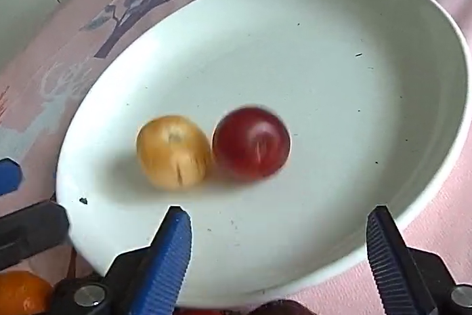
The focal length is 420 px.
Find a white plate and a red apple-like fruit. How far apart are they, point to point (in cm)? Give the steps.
White plate: at (366, 69), depth ~ 25.6 cm
Red apple-like fruit: at (249, 136), depth ~ 20.6 cm
Offset in the image plane ~ 7.9 cm
Depth offset = 25.6 - 20.6 = 5.0 cm
Total distance = sqrt(offset in the image plane**2 + depth offset**2) = sqrt(7.9**2 + 5.0**2) = 9.3 cm
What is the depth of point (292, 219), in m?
0.200
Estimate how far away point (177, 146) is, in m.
0.218
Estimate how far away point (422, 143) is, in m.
0.193
